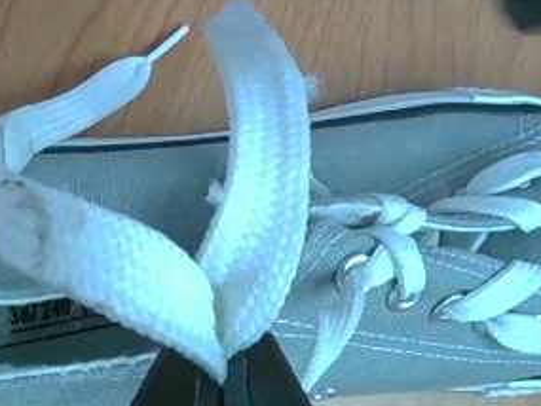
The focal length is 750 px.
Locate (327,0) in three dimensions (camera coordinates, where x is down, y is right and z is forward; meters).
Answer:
(-0.066, 0.019, 0.238)

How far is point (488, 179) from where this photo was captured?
20.6 centimetres

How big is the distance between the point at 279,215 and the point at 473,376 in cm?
12.7

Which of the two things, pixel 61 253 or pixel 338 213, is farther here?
pixel 338 213

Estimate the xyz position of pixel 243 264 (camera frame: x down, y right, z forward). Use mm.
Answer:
(7, -3, 85)

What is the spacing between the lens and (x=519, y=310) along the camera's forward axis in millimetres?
191

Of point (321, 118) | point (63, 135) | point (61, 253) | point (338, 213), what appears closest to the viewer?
point (61, 253)

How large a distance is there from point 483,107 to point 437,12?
49 millimetres

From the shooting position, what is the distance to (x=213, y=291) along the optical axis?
8.4cm

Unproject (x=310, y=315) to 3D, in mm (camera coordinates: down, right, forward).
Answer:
(21, 7, 146)

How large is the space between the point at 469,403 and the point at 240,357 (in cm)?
18.8

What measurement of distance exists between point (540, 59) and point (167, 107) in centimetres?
14.5

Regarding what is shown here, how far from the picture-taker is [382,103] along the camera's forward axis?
0.748ft

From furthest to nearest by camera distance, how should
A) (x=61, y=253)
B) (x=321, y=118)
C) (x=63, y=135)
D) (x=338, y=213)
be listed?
1. (x=321, y=118)
2. (x=63, y=135)
3. (x=338, y=213)
4. (x=61, y=253)

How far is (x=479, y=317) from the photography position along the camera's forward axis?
183 mm

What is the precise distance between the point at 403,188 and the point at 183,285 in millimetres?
126

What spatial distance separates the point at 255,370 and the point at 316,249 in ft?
0.238

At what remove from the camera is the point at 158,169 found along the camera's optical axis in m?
0.171

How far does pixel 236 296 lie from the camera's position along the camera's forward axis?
0.275ft

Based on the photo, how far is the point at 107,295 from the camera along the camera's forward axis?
0.244ft

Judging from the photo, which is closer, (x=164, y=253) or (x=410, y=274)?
(x=164, y=253)

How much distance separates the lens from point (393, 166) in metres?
0.201

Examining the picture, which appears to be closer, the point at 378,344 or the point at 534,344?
the point at 378,344
